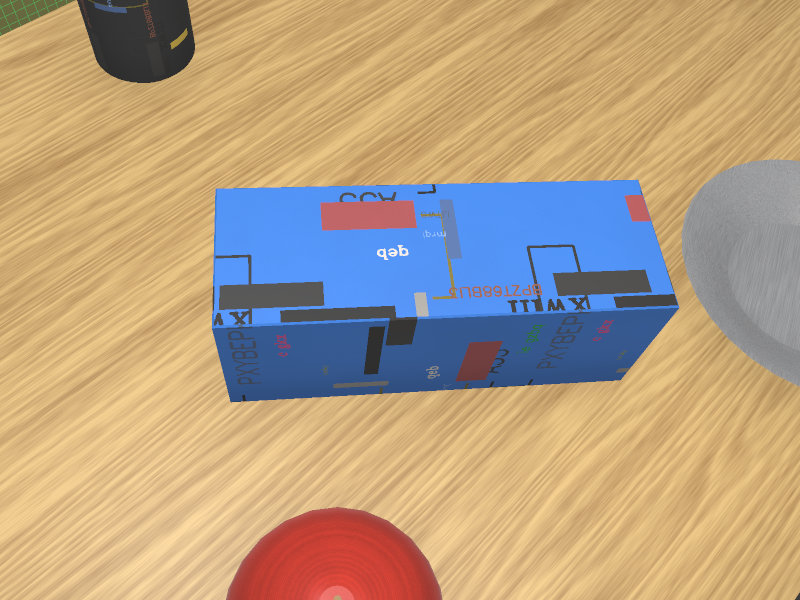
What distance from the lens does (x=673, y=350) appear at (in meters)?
0.41

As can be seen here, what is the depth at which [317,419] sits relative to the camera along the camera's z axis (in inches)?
14.63

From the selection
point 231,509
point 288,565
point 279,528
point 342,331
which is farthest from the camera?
point 231,509

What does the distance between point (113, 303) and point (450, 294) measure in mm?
182

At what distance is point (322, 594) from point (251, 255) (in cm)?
14.0

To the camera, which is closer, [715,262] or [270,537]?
[270,537]

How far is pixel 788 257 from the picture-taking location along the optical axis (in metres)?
0.44

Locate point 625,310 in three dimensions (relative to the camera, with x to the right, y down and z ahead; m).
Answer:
(0.097, 0.004, 0.329)

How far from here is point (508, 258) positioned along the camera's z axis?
33.6cm

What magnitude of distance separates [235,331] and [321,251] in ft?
0.17

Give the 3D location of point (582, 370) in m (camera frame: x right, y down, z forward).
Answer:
(0.091, 0.035, 0.380)

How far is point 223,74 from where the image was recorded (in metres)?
0.48

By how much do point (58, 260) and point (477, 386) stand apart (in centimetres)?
22.8

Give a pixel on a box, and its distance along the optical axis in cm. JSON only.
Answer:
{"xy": [433, 286], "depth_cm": 32.5}

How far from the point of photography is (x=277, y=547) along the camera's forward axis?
27.6 centimetres

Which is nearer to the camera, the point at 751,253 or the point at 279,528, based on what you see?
the point at 279,528

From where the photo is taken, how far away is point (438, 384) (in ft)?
1.24

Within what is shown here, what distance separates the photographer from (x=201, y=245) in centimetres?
41.6
